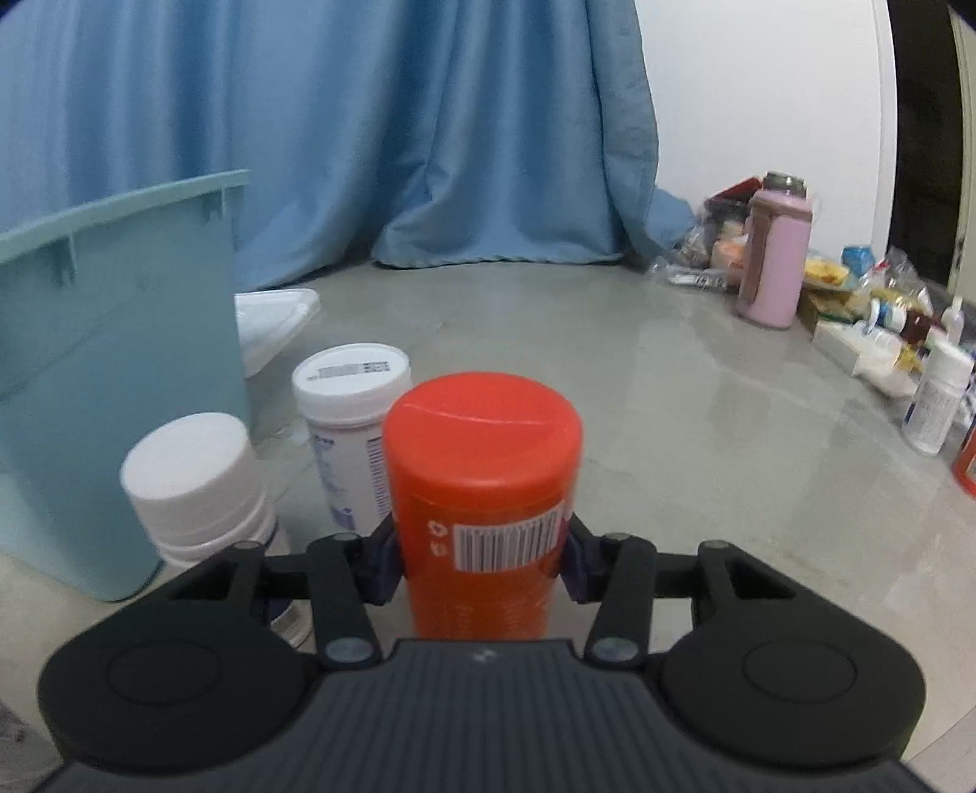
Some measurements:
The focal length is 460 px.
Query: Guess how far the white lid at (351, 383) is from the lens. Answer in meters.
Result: 0.172
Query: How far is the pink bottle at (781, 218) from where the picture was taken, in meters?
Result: 0.405
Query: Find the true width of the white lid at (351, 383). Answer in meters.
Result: 0.048
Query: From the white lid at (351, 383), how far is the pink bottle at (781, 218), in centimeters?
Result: 49.7
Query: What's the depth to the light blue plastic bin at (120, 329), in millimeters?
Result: 145
